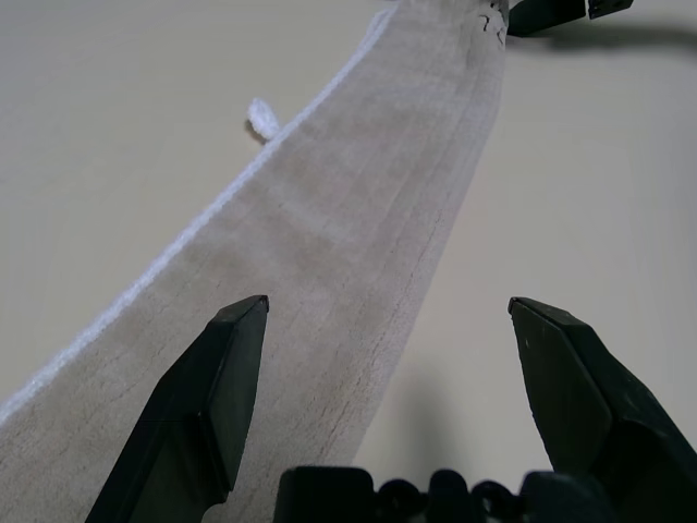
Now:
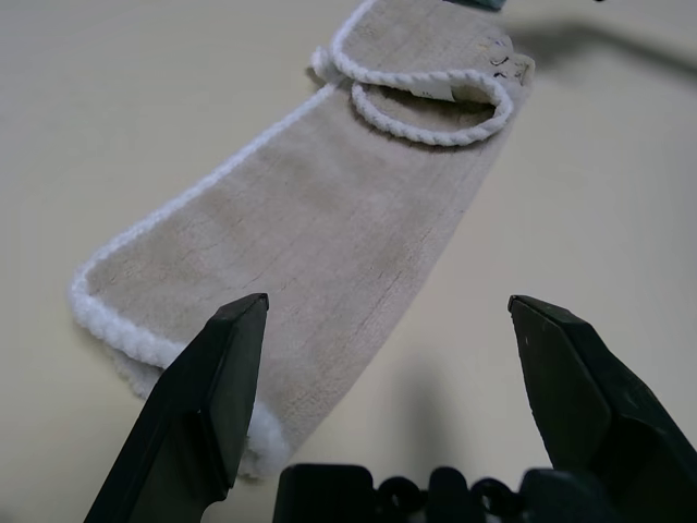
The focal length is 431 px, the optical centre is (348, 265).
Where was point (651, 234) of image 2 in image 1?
[644, 290]
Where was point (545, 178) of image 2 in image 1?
[518, 231]
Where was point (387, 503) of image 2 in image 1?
on the gripper
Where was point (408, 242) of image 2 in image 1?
[361, 345]
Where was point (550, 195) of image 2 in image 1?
[525, 254]
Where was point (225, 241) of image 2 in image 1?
[148, 373]
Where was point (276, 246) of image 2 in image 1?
hidden
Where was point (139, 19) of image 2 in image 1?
[62, 84]
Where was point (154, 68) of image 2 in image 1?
[75, 146]
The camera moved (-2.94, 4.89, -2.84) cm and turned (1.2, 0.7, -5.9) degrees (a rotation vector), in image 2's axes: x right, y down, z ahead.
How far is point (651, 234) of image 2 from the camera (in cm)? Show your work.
In image 1: (644, 290)
Lens distortion: small
Without the rotation = (644, 290) rotated by (-1.2, -0.7, 5.9) degrees = (632, 329)
Parallax in y = 329 − 234 = 95 px
Pixels from centre = 329 − 265 = 64 px
Depth = (focal length × move down − pixels from centre × move ahead) ÷ parallax = (431 × 4.89 − 64 × (-2.84)) ÷ 95 = (2107.59 − (-181.76)) ÷ 95 = 2289.35 ÷ 95 = 24.1 cm
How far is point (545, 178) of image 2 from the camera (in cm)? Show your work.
In image 1: (518, 231)
Lens distortion: small
Without the rotation = (518, 231) rotated by (-1.2, -0.7, 5.9) degrees = (514, 257)
Parallax in y = 257 − 178 = 79 px
Pixels from centre = 257 − 265 = -8 px
Depth = (focal length × move down − pixels from centre × move ahead) ÷ parallax = (431 × 4.89 − (-8) × (-2.84)) ÷ 79 = (2107.59 − 22.72) ÷ 79 = 2084.87 ÷ 79 = 26.4 cm
